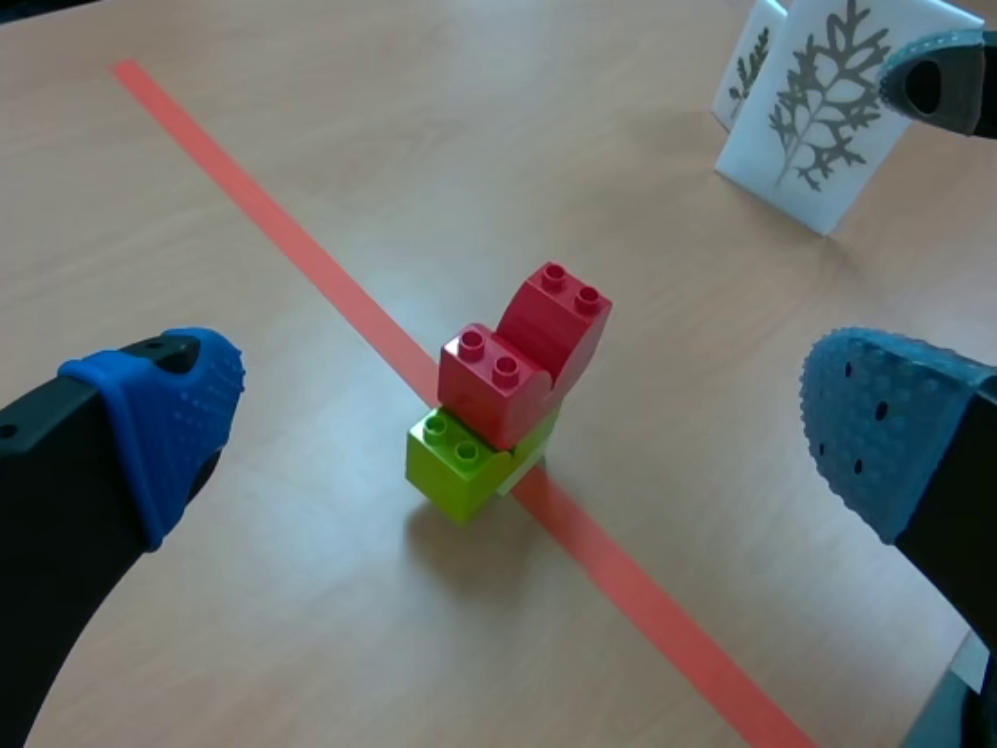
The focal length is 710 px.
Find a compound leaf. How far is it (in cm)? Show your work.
Position in the image: (831, 118)
Edges: (802, 180), (861, 9)
Size in pixels = sqrt((861 - 802)^2 + (180 - 9)^2) = 181 px
Actual size ≈ 10.0 cm
Distance = focal length * actual size / size in pixels = 710 * 10.0 / 181 = 39.2 cm
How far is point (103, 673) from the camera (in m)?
0.255
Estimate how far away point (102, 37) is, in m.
0.488
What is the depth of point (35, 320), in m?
0.343
